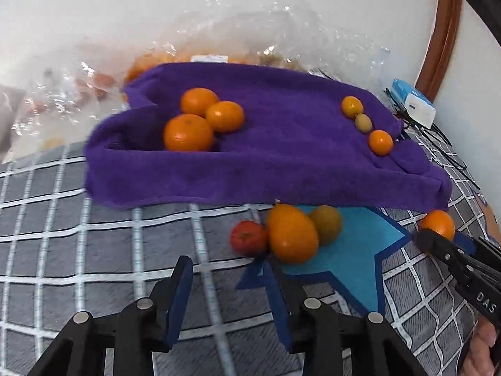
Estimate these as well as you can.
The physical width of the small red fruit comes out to 2.3cm.
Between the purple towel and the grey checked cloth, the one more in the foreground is the grey checked cloth.
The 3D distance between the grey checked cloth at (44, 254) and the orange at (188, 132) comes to 14.8cm.
